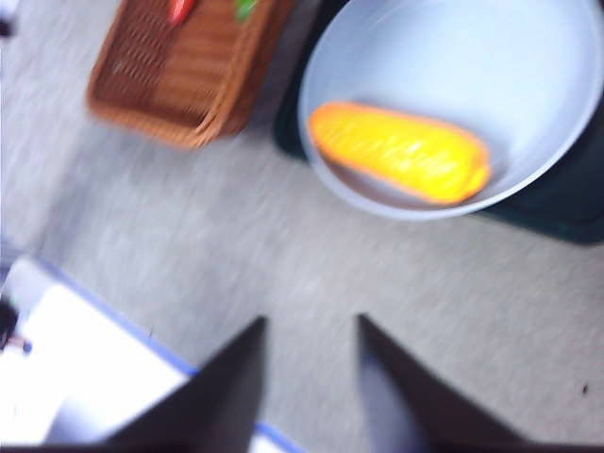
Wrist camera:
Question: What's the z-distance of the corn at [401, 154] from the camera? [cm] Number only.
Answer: 26.8

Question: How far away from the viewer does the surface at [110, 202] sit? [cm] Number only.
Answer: 47.0

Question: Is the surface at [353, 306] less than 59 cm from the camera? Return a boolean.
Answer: true

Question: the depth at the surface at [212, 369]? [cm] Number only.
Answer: 8.8

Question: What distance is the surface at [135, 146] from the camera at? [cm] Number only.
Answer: 46.9

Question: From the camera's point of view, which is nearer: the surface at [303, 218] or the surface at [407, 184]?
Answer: surface at [407, 184]

